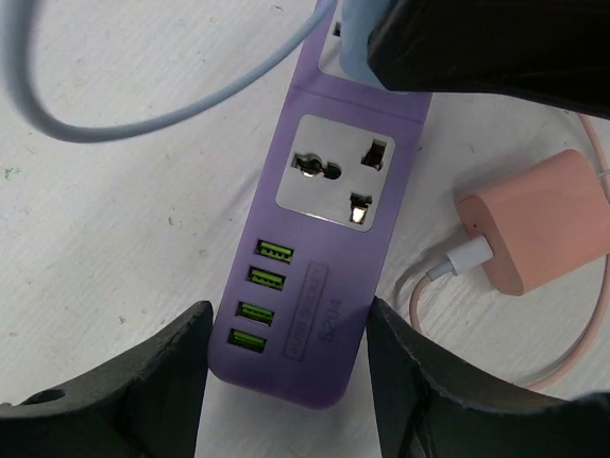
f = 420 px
How far into the scene is pixel (x=119, y=389), counting from the camera, in inches? Leave out the unit. -> 2.9
What is the distance between the camera and the purple power strip at (x=324, y=247), in inches? Leave out the unit. -> 5.4
what is distance of pixel (x=454, y=427) to the camera
Report lengths in inches. Leave out the unit. -> 2.3
How far do you reckon the purple power strip at (x=324, y=247) is from pixel (x=454, y=427), in inches? Leave out the unit. -> 3.3
Compute the depth of pixel (x=112, y=450) in camera coordinates. Report lengths in inches. Leave out the unit. -> 2.6
